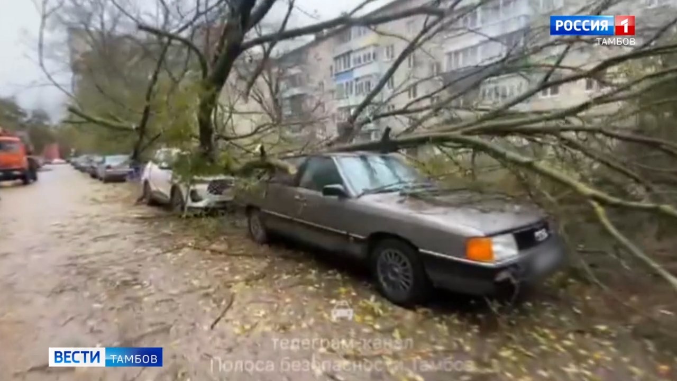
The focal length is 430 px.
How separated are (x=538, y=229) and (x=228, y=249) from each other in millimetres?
4350

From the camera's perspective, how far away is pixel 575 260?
4523mm

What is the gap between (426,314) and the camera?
4.00 m

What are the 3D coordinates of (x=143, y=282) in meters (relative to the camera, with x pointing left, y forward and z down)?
(2.31, 5.11, 1.09)

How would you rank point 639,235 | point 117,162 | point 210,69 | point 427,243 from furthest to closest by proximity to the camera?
point 117,162, point 210,69, point 639,235, point 427,243

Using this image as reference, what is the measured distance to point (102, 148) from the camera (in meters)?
14.0

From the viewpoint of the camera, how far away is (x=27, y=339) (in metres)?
3.64

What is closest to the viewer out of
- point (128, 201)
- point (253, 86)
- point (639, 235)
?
point (639, 235)

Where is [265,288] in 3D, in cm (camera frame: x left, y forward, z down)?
(82, 483, 110)

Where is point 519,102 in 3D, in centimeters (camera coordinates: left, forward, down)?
(-261, 624, -127)

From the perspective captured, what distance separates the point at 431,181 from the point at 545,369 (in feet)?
8.88

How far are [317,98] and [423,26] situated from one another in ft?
13.5

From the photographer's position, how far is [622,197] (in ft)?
16.7

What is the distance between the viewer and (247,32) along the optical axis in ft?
23.5

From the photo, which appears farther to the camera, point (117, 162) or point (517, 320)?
point (117, 162)

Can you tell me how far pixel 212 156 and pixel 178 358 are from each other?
5.35m

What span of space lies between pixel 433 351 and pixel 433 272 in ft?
2.32

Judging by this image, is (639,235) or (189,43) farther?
(189,43)

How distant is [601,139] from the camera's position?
551 centimetres

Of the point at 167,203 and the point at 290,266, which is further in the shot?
the point at 167,203

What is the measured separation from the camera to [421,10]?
20.2ft

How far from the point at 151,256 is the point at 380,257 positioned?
3.66m

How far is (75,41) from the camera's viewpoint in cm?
1077
